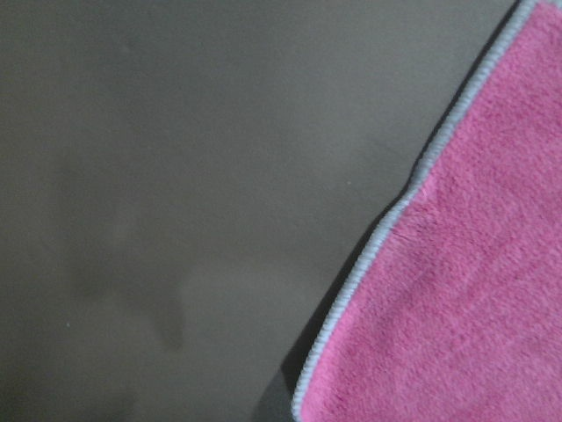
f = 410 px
Looking at this photo, what's the depth of the point at (319, 258)? Roughly is fine. -> 7 in
Looking at this photo, what's the depth of the point at (546, 206)? Roughly is fine. -> 7 in
Looking at this photo, what's the depth of the point at (22, 301)? Roughly is fine. -> 7 in
Looking at this photo, what's the depth of the point at (197, 242)? Roughly is fine. -> 7 in
Looking at this photo, what's the depth of the point at (310, 94)? Roughly is fine. -> 7 in
Looking at this photo, what's the depth of the point at (334, 407)? Roughly is fine. -> 7 in
Tell me the distance from the camera to the point at (197, 144). Roughly is fine. -> 7 in
